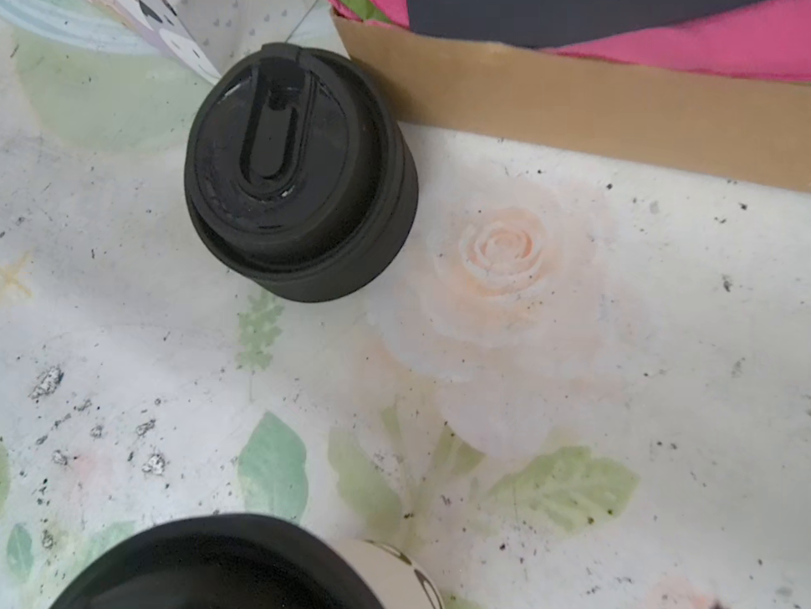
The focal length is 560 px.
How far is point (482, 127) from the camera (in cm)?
24.1
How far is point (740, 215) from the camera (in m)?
0.218
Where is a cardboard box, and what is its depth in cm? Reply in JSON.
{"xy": [808, 136], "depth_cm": 18.5}
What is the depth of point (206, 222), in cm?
20.8
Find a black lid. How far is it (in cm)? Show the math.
Location: (301, 168)
Edges: (202, 106), (403, 240)
Size in pixels = √((403 - 202)² + (240 - 106)²) = 242 px
True size ≈ 8.9 cm
Depth = focal length × true size / size in pixels = 560 × 8.9 / 242 = 20.6 cm
